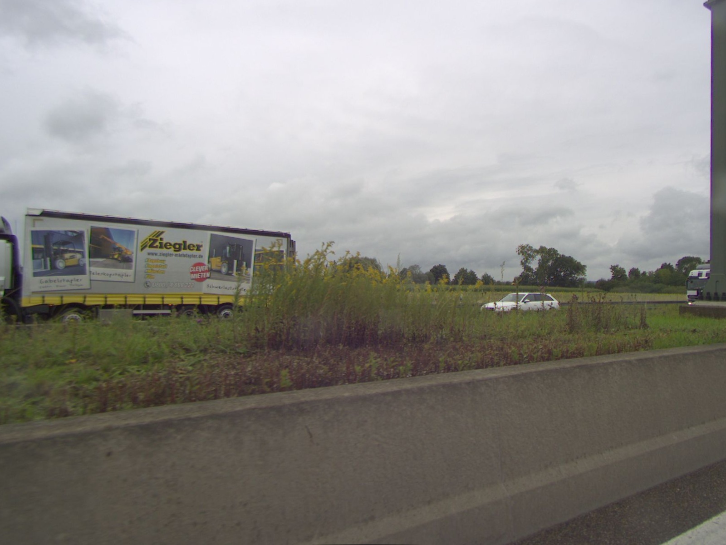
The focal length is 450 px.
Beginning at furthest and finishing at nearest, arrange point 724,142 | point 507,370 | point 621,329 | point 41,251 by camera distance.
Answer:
point 41,251, point 724,142, point 621,329, point 507,370

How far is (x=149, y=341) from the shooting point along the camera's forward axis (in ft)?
11.8

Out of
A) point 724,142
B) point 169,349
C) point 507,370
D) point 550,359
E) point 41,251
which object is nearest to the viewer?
point 507,370

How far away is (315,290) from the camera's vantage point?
3996 millimetres

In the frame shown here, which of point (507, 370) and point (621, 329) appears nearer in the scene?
point (507, 370)

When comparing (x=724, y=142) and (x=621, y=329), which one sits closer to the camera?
(x=621, y=329)

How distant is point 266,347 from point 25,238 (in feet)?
48.6

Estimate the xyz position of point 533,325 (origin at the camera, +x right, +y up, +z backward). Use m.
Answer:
(2.11, -0.63, -5.49)

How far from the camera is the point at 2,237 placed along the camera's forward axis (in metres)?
14.2

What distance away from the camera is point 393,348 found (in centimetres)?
379

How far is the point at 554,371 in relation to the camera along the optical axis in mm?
2972

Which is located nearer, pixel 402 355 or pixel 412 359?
pixel 412 359

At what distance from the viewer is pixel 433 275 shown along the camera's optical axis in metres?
4.93

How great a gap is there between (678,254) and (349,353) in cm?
755

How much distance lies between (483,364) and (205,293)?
15.6 meters

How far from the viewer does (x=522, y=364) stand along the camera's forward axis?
9.74ft

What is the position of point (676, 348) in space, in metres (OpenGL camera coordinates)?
(2.68, -0.63, -3.78)

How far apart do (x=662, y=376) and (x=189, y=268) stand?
52.8ft

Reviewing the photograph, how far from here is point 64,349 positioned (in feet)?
10.7

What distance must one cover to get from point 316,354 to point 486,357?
130 centimetres

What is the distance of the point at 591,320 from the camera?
6.27 meters

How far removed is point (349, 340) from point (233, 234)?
48.6 ft

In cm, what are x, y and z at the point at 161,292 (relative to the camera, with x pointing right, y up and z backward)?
(-735, -71, -1640)
